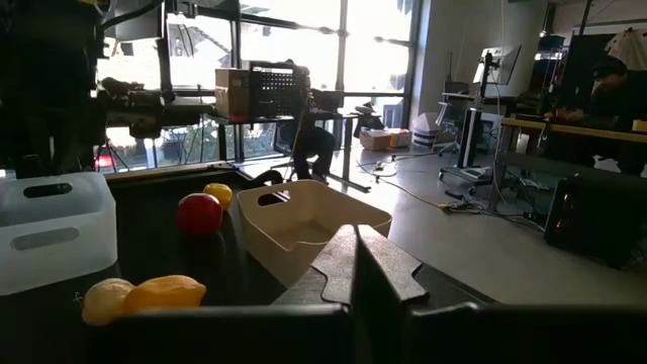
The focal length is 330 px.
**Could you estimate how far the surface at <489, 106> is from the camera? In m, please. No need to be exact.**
3.14 meters

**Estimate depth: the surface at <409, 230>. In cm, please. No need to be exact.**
256 centimeters

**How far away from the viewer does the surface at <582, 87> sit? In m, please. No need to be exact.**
3.45 meters

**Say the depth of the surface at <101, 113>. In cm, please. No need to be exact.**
33 centimeters

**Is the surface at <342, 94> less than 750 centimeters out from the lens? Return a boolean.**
True

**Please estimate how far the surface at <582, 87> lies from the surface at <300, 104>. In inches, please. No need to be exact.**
120 inches

